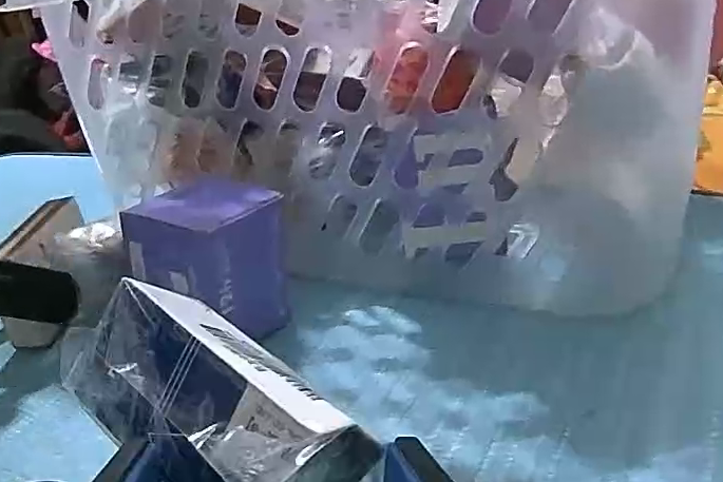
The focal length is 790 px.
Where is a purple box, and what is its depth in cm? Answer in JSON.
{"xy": [208, 237], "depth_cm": 23.8}
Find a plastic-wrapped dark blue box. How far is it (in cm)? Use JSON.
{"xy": [255, 451], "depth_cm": 13.1}
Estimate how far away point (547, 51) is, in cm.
20.6
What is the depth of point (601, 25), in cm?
19.5
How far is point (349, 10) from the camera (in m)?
0.228
